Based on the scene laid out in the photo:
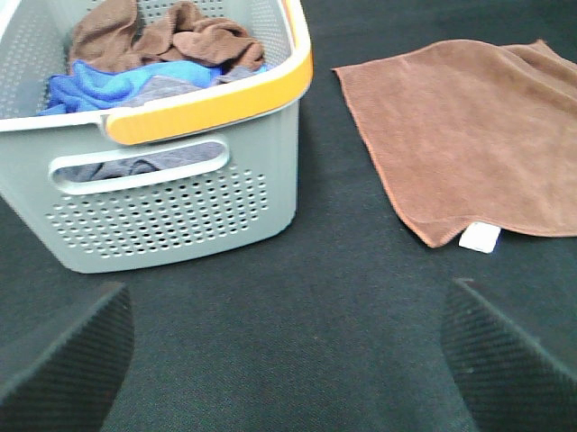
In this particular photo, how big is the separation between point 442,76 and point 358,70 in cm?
11.0

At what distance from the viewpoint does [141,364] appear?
0.358 metres

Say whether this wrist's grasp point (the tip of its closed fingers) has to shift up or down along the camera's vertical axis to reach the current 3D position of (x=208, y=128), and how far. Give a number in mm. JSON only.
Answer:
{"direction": "up", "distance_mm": 76}

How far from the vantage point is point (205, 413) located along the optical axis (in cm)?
33.1

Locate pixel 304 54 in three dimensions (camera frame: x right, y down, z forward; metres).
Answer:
(0.012, -0.095, 0.299)

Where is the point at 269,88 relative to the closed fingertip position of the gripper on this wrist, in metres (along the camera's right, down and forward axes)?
(-0.011, -0.100, 0.159)

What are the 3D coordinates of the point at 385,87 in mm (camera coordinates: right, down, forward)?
(128, -142, 581)

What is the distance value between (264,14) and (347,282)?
12.34 inches

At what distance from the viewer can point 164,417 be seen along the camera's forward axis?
0.331 meters

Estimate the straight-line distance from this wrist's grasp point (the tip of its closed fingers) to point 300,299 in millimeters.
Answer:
274

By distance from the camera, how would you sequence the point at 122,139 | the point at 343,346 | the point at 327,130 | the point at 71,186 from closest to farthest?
the point at 122,139 < the point at 71,186 < the point at 343,346 < the point at 327,130

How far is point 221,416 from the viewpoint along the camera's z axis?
329 mm

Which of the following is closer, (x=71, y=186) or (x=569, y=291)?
(x=71, y=186)

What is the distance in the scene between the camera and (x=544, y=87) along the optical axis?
1.803 ft

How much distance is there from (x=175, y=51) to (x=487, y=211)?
410 millimetres

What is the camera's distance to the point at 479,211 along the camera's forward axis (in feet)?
1.442

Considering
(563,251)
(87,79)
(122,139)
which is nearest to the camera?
(122,139)

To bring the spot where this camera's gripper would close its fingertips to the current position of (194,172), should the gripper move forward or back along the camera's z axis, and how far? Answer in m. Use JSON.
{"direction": "forward", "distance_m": 0.203}

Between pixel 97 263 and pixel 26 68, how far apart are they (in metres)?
0.219

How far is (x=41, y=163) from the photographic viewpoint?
29.4 cm

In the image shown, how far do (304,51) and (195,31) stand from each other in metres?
0.305

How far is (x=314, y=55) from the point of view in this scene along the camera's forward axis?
63.9 cm

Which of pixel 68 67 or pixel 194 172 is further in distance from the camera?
pixel 68 67

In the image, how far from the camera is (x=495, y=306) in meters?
0.101

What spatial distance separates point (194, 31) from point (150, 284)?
12.79 inches

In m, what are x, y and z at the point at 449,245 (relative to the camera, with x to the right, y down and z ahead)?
(0.152, 0.046, 0.418)
